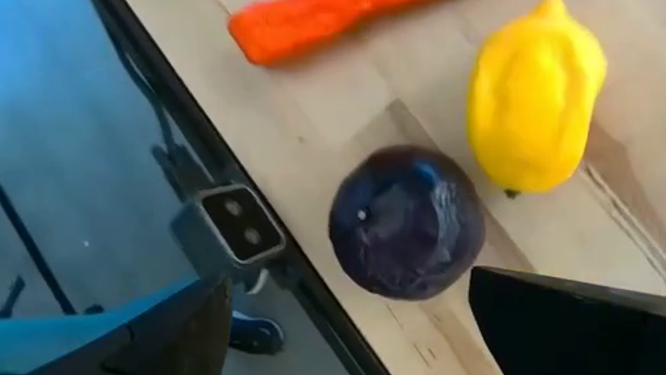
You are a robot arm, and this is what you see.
**Question:** If paper is unrolled rightward across the image from beyond both, which of the lemon at (536, 94) or the carrot at (337, 13) vanishes under it first?
**Answer:** the carrot

**Question:** From the camera's view, the space between the carrot at (337, 13) and the lemon at (536, 94) lies on which side of the carrot at (337, 13), right or left?
**Answer:** right

